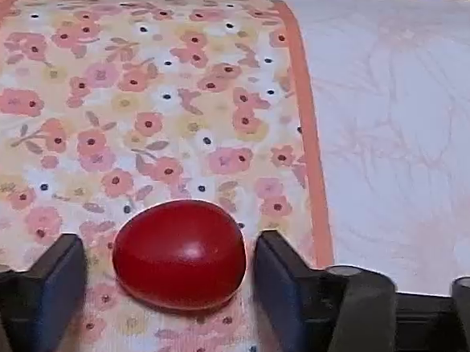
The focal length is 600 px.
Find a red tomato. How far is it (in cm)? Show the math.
Location: (179, 253)
Opposite edges: (179, 200), (179, 310)
Span in the image = 310 - 200 = 110 px
Actual span ≈ 3.0 cm
Distance from the camera = focal length · actual span / span in the image = 600 · 3.0 / 110 = 16.4 cm
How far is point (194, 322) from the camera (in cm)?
16.2
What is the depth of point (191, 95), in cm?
20.1
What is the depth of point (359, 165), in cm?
19.2
